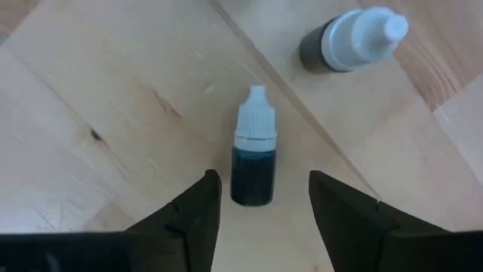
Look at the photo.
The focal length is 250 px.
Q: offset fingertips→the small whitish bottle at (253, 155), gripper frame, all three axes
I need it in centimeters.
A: left 0.6, up 1.6 and back 1.0
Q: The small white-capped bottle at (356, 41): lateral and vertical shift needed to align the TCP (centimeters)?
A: right 2.1 and up 5.7
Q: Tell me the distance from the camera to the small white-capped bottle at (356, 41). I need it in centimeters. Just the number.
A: 6.6
